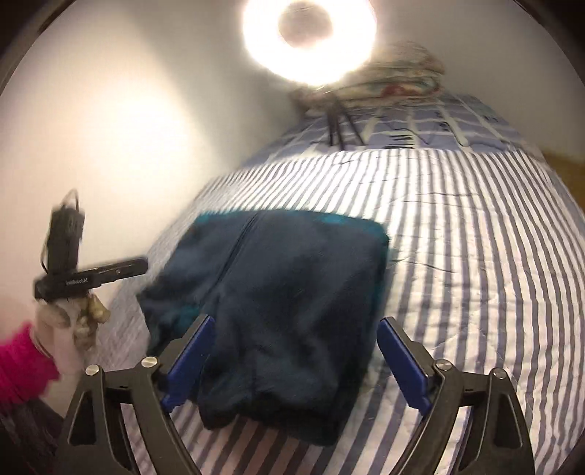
How far back from the lens is the point at column 475, row 255?
approx. 7.1 inches
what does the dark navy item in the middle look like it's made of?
Soft fabric
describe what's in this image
A dark navy piece of cloth with teal edges lies on a striped bedsheet between two gripper fingers, with a lit ring light behind it and a blurry hand-held device at the left.
Find the distance between the surface at column 202, row 187 and the camera.
approx. 26.9 inches
Guess how far the surface at column 297, row 205 is from the lens.
approx. 15.0 inches
At what distance from the camera does the point at column 292, row 292 appear?
approx. 7.2 inches
